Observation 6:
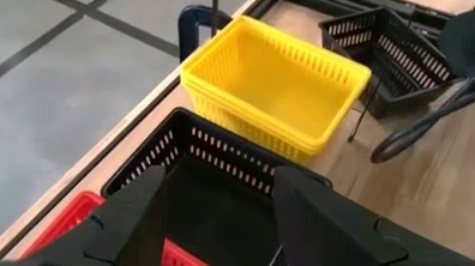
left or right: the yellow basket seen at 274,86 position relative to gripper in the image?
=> right
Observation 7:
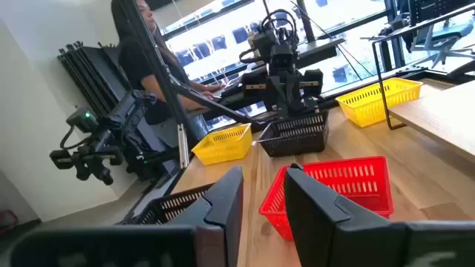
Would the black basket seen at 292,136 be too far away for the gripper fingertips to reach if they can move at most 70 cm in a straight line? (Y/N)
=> N
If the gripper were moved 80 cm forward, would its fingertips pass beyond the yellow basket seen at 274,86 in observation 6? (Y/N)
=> Y
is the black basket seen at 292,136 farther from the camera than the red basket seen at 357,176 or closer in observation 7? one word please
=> farther
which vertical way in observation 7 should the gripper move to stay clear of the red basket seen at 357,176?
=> up
